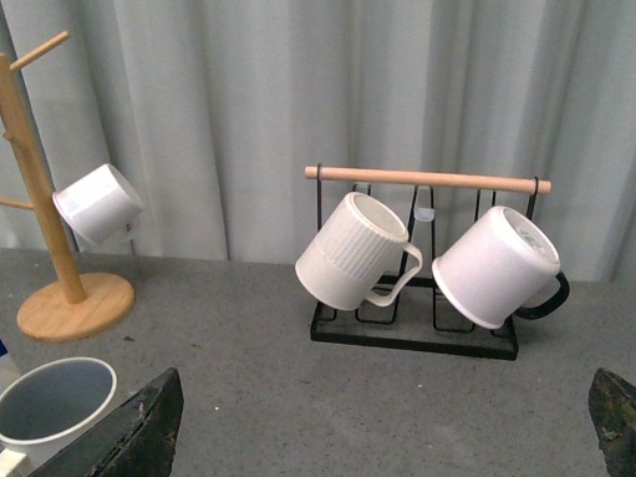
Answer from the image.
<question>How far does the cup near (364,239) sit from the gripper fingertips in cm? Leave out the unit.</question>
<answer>36.7</answer>
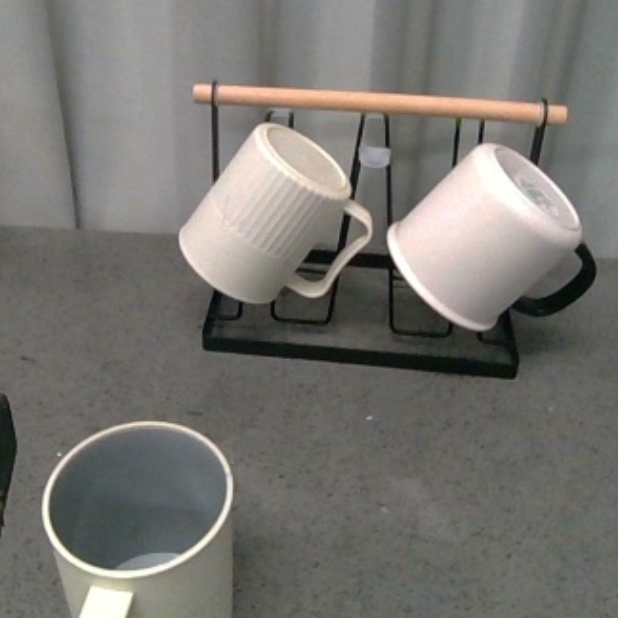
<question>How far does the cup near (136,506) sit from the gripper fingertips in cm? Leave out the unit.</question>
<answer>31.1</answer>
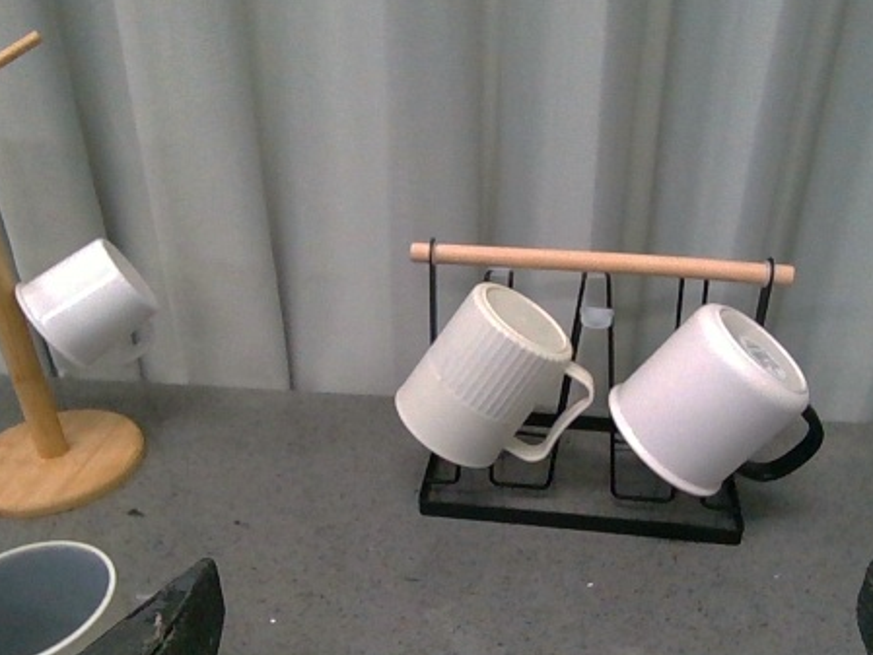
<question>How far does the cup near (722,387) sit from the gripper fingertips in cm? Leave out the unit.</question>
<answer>37.0</answer>
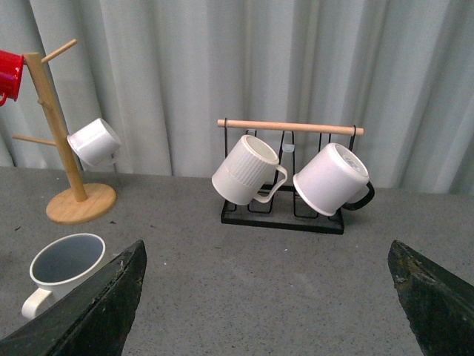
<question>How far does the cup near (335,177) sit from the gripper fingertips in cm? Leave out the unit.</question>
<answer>37.1</answer>
